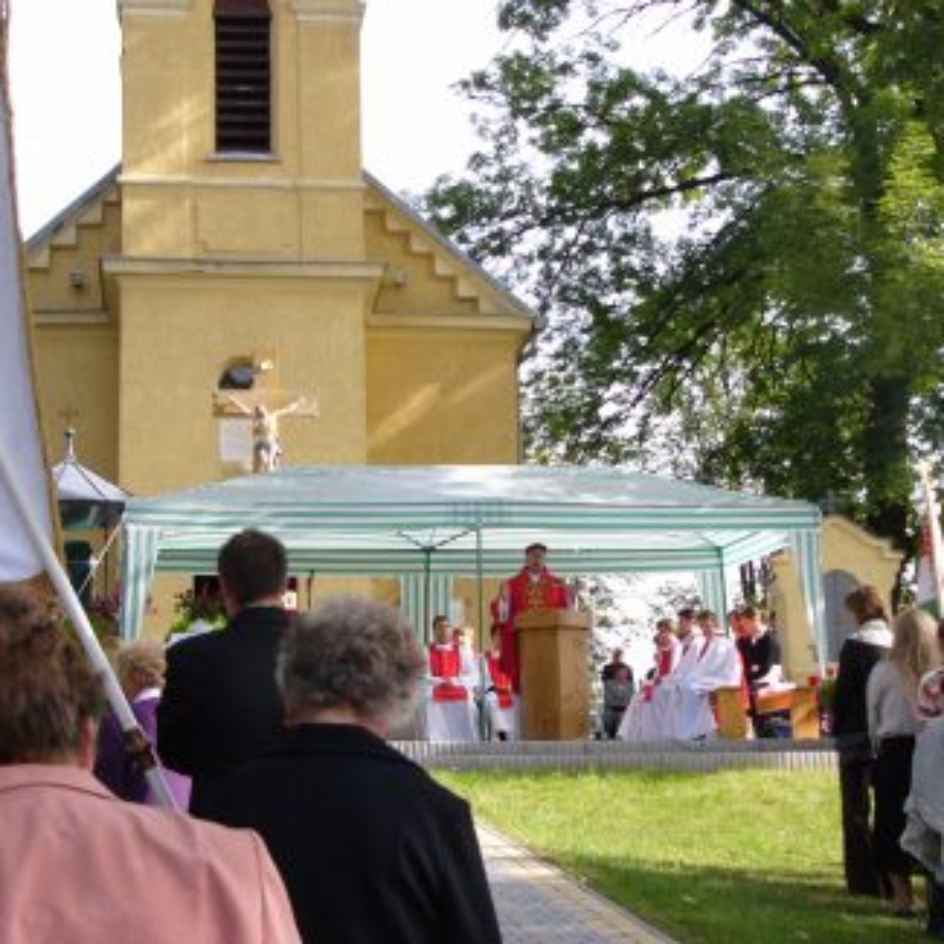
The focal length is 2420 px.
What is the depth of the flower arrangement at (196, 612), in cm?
1343.0
